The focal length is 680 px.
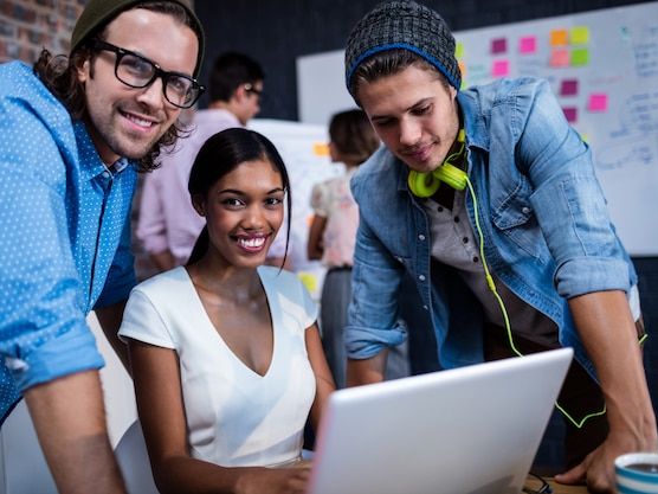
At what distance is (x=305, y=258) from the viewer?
3.66 m

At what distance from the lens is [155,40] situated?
3.75ft

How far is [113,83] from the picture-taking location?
1146 millimetres

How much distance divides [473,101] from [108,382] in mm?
1086

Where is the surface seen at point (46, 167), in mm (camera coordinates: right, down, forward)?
(-387, -109, 920)

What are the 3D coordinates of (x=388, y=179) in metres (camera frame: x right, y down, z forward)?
(0.14, -0.15, 1.54)

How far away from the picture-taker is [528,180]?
53.3 inches

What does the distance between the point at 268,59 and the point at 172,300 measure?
304cm

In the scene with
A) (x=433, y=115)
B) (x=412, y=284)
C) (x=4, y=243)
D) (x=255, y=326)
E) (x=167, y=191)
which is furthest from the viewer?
(x=412, y=284)

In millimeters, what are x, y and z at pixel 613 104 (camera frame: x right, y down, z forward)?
(1395, -697, 3355)

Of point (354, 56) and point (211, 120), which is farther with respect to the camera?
point (211, 120)

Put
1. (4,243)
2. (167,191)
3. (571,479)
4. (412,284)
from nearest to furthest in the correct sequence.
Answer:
1. (4,243)
2. (571,479)
3. (167,191)
4. (412,284)

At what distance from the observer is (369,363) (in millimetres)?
1484

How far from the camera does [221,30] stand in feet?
14.2

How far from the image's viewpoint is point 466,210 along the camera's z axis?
55.7 inches

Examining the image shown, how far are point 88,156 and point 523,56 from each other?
2882mm

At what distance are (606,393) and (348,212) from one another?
2201mm

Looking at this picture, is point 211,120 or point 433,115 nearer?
point 433,115

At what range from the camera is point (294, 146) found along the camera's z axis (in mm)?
3731

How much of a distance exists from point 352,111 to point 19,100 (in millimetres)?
2334

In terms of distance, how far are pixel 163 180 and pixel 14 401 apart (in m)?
1.75

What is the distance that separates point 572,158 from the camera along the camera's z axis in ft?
4.09

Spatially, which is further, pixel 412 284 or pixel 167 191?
pixel 412 284
